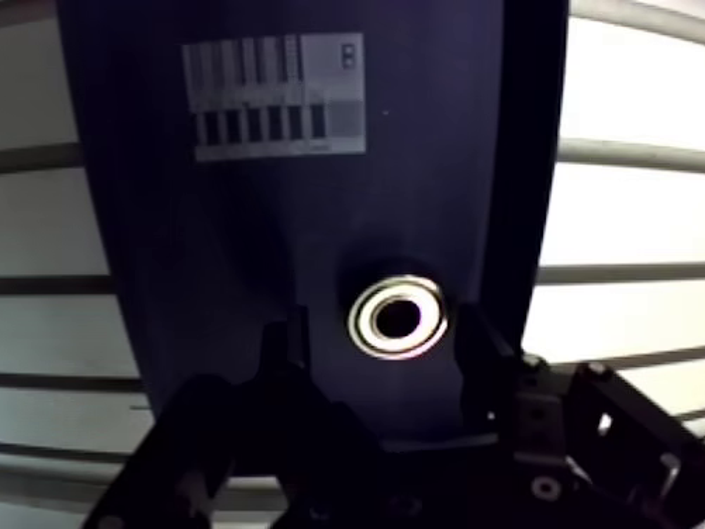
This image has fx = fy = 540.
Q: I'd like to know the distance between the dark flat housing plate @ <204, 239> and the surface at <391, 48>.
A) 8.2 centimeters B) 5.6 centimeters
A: A) 8.2 centimeters
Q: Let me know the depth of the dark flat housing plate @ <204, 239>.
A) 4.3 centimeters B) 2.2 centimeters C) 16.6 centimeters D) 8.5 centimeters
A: C) 16.6 centimeters
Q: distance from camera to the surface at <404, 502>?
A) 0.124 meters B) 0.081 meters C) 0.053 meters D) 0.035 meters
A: B) 0.081 meters
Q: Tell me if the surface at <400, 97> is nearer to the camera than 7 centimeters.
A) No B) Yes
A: A) No
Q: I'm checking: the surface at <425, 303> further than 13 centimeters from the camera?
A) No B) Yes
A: B) Yes
